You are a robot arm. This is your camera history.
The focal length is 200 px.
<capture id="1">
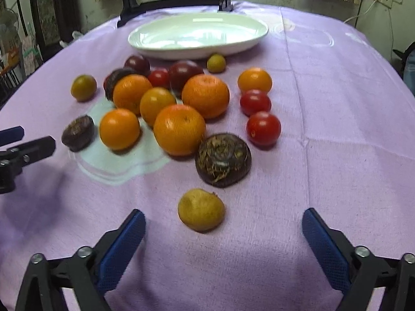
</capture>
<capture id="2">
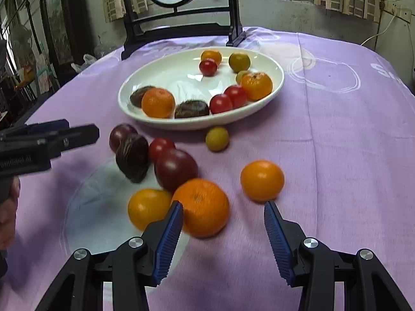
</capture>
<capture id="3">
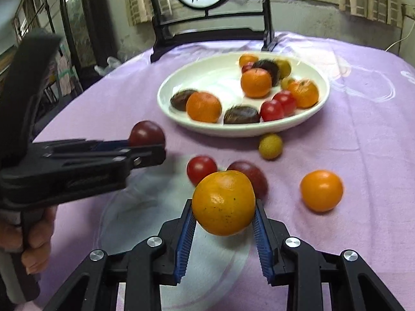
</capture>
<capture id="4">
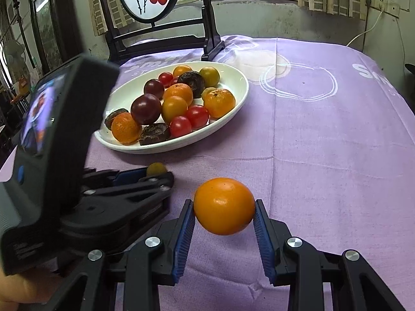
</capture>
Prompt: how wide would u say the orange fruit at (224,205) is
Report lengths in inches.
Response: ~1.4 inches.

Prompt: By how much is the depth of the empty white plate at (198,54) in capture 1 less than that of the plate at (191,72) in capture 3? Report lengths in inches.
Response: 4.2 inches.

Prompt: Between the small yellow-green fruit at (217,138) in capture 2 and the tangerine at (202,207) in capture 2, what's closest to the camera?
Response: The tangerine.

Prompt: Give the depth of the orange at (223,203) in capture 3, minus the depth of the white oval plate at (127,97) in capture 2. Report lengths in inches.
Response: -6.7 inches.

